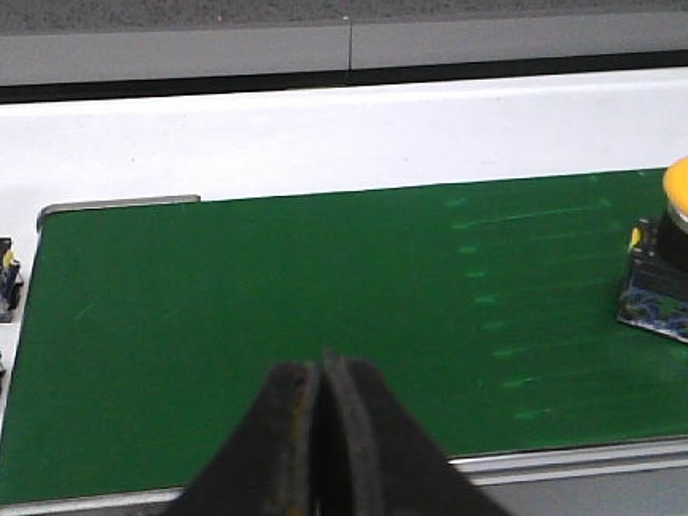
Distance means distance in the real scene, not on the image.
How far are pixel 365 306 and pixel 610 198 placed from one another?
0.14m

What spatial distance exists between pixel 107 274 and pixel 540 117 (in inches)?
12.84

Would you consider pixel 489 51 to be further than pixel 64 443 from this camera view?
Yes

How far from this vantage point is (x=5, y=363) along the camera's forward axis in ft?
1.31

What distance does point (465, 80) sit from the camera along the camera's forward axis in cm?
56.9

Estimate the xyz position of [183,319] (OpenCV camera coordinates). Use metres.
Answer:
(-0.069, 0.027, 0.337)

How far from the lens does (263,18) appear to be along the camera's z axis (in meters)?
0.51

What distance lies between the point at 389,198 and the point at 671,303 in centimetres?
13.6

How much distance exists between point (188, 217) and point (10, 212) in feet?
0.52

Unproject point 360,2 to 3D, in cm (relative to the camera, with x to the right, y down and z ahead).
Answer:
(1.1, -16.8, 51.0)

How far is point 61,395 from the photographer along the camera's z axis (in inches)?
12.18

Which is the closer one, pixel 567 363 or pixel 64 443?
pixel 64 443

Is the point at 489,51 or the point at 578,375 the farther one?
the point at 489,51

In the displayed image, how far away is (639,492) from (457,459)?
9.5 centimetres

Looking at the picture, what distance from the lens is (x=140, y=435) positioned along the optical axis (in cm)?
29.9

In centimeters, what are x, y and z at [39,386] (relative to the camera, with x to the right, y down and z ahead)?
(-12.2, 5.1, 31.2)

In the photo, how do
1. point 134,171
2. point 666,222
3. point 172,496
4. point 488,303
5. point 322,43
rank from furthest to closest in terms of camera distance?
point 322,43 > point 134,171 > point 488,303 > point 666,222 > point 172,496

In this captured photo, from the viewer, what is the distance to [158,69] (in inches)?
21.34

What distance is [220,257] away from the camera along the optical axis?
36.2cm

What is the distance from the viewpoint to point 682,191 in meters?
0.30

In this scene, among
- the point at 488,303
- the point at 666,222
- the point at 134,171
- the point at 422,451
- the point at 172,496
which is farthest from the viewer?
the point at 134,171

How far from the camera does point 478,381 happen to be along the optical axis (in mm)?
320

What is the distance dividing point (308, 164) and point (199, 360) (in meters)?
0.21
